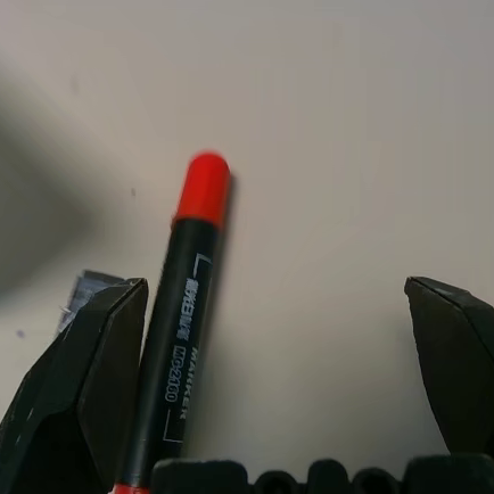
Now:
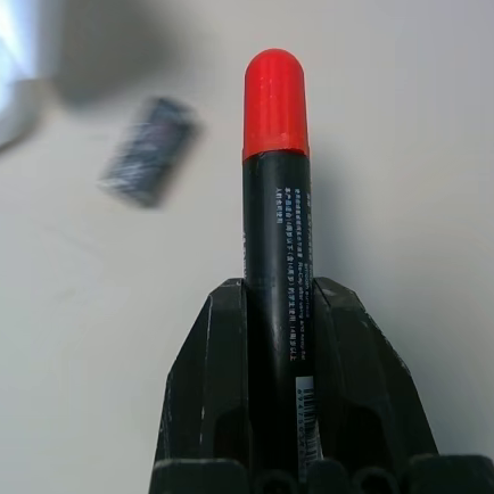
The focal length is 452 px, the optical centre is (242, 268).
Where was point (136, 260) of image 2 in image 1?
hidden
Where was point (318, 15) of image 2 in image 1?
[239, 149]
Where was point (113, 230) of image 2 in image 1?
hidden
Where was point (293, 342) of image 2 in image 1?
moved
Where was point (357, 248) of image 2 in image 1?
[353, 391]
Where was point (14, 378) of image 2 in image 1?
out of view
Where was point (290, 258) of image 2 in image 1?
moved
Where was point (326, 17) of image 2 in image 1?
[247, 150]
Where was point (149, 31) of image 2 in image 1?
[60, 201]
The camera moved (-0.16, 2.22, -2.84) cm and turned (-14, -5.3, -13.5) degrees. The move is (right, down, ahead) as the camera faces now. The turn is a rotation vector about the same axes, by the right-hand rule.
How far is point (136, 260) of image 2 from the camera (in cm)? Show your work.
Same point in image 1: hidden, so can't triangulate
Estimated depth ≈ 18.3 cm
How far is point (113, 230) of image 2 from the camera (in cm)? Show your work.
Same point in image 1: hidden, so can't triangulate
Estimated depth ≈ 18.4 cm
